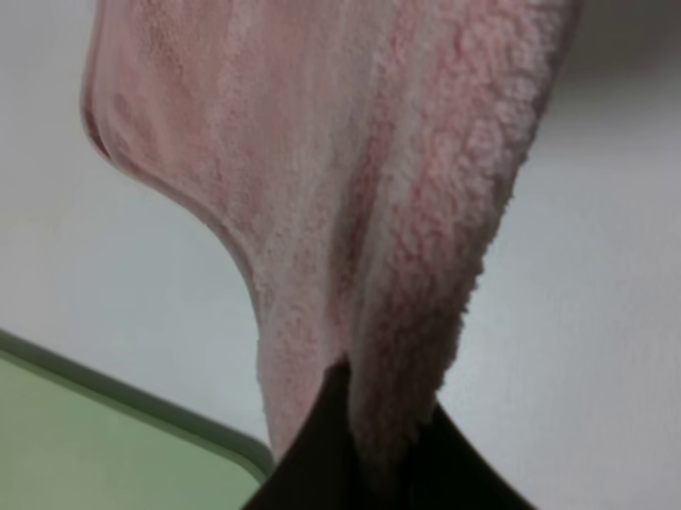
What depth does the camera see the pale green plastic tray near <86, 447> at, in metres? roughly 0.394 m
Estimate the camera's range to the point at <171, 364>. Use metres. roughly 0.357 m
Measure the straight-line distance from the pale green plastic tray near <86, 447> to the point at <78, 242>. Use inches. roughly 5.1 in
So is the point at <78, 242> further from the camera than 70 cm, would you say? no
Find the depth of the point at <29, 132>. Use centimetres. roughly 35.0 cm
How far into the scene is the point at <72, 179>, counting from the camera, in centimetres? roughly 34.8 cm
